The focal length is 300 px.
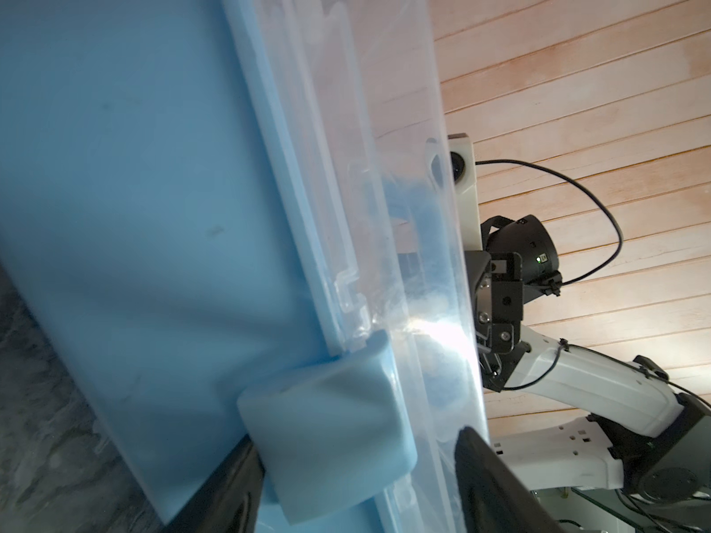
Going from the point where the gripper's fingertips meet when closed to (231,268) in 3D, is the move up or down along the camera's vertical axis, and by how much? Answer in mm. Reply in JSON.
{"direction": "up", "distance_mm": 53}

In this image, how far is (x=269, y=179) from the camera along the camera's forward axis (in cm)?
7.4

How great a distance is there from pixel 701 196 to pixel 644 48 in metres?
0.290

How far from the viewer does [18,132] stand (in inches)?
2.64

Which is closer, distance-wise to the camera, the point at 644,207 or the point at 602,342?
the point at 644,207

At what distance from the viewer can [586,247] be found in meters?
0.636

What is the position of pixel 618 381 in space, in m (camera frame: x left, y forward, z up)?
(-0.276, 0.305, -0.112)

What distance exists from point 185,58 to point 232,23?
1.3cm

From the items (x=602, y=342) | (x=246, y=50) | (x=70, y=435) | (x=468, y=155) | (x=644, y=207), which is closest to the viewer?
(x=246, y=50)

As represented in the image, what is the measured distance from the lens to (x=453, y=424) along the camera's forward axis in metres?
0.132

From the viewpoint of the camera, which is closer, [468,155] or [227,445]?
[227,445]

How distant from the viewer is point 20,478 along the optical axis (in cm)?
10.9

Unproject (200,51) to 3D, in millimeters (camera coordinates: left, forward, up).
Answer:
(34, 66, 44)

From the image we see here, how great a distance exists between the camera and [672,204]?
594mm

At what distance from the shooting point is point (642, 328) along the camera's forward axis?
2.115 feet

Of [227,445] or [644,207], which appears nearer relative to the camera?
[227,445]

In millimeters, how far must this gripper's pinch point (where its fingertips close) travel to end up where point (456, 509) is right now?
80

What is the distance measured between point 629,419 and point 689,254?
1.726ft

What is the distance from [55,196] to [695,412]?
0.489m

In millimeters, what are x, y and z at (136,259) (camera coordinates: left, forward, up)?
(54, 75, 2)

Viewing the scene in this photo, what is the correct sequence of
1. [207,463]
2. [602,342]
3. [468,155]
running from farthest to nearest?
[602,342], [468,155], [207,463]

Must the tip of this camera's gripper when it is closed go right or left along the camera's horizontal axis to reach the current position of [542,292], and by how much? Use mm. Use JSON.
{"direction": "right", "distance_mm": 175}

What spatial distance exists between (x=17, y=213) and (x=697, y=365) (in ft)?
3.389

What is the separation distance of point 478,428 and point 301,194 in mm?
125

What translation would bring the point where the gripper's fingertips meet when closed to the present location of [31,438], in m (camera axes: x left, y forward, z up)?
(0.126, 0.022, -0.009)

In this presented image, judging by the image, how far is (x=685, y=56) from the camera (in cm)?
55.0

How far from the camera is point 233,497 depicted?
71 mm
